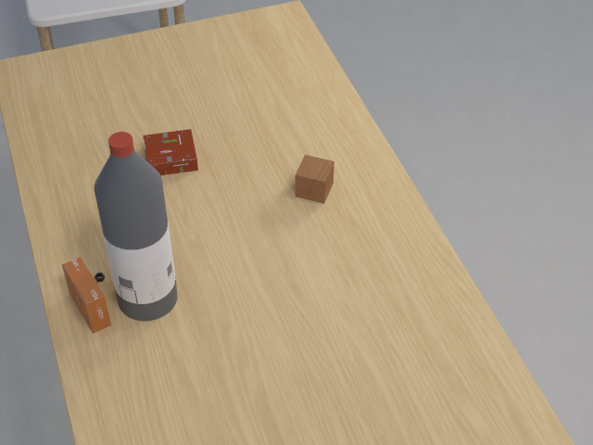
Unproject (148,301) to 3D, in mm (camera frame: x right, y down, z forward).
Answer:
(-208, 112, 1362)

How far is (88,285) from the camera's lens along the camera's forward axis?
1.35 meters

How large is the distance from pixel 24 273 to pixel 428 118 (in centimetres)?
131.5

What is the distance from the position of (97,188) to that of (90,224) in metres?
0.30

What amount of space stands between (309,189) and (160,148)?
0.862ft

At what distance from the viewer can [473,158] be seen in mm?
2916

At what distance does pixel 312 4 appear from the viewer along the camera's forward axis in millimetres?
3466

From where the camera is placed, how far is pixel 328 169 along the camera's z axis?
153.9cm

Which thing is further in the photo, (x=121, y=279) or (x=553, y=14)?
(x=553, y=14)

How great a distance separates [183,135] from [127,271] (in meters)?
0.38

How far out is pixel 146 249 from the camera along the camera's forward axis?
128.6cm

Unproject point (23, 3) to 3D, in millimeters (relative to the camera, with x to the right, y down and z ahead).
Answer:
(-977, -785, 3463)

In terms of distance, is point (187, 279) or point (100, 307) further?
point (187, 279)

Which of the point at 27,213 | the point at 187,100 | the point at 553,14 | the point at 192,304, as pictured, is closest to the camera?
the point at 192,304

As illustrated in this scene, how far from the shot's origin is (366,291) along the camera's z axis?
1432 millimetres

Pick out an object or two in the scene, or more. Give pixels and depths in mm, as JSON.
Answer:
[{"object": "block", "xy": [314, 179], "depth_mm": 1523}, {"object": "bottle", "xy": [136, 232], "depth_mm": 1256}]

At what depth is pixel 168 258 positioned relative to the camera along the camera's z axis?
4.382ft

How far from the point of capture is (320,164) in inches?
60.87
